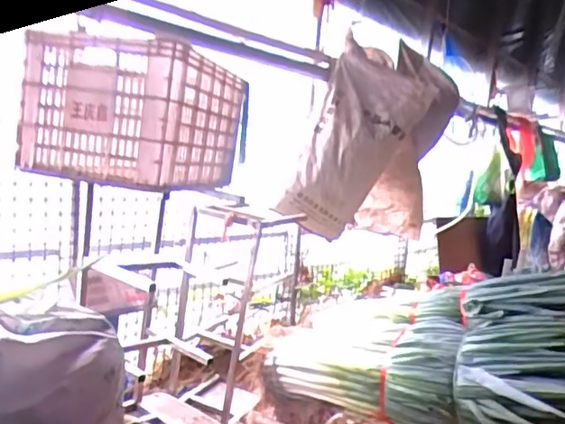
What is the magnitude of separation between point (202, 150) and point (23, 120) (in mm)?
392

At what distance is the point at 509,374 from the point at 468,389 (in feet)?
0.321

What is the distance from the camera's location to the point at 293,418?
164.3 centimetres

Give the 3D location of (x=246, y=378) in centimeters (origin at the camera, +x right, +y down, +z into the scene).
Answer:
(-12.3, 57.5, 191.8)

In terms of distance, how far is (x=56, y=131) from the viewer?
1161 millimetres

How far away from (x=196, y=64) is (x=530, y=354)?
3.338 feet

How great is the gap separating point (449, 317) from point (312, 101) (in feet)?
3.455

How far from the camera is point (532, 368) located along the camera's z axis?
4.167 feet

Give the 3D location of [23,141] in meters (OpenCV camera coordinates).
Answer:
(-0.539, -0.148, 1.156)

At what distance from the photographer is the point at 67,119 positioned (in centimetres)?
113.7

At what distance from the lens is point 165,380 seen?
1.861 m

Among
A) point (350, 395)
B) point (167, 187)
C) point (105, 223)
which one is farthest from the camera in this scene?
point (105, 223)

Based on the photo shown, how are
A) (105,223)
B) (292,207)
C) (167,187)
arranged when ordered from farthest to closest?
(292,207) > (105,223) > (167,187)

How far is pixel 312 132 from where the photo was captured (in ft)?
7.180

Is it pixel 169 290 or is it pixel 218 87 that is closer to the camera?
pixel 218 87

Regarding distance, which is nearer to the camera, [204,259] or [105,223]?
[105,223]

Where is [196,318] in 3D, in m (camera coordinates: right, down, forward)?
(-0.305, 0.378, 1.962)

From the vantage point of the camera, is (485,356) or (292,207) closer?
(485,356)

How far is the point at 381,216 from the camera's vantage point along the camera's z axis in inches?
102.17

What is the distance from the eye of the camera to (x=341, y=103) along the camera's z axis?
2297 mm

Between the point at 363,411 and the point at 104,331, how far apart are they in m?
0.765

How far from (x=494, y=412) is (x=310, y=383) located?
52.8cm

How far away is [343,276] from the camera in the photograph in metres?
2.749
